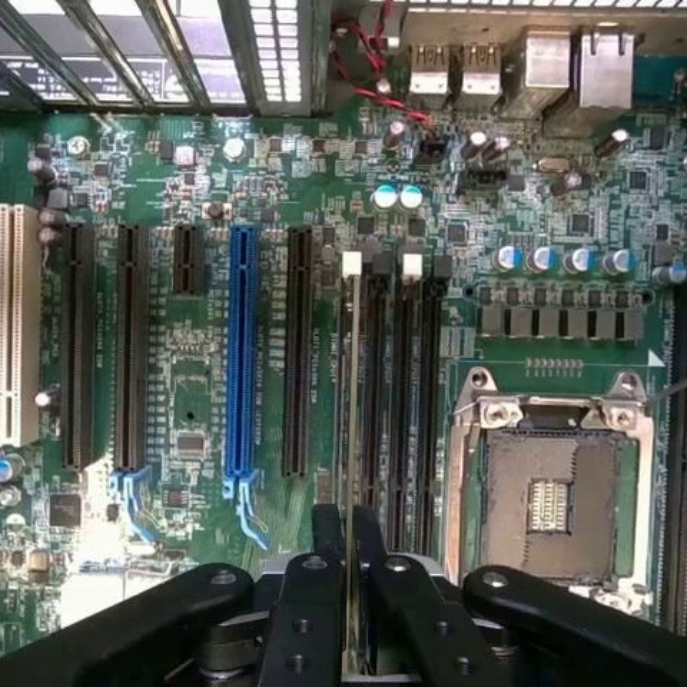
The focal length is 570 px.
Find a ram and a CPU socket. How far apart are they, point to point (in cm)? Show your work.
Ram: pixel (349, 401), depth ≈ 19.0 cm
CPU socket: pixel (546, 494), depth ≈ 21.0 cm
Offset across the image ≈ 8.4 cm
Depth offset = 21.0 − 19.0 = 2.0 cm
Distance = √(offset across the image² + depth offset²) = √(8.4² + 2.0²) = 8.6 cm
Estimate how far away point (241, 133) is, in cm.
21.0
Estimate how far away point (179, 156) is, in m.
0.209
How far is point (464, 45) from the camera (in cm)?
19.0
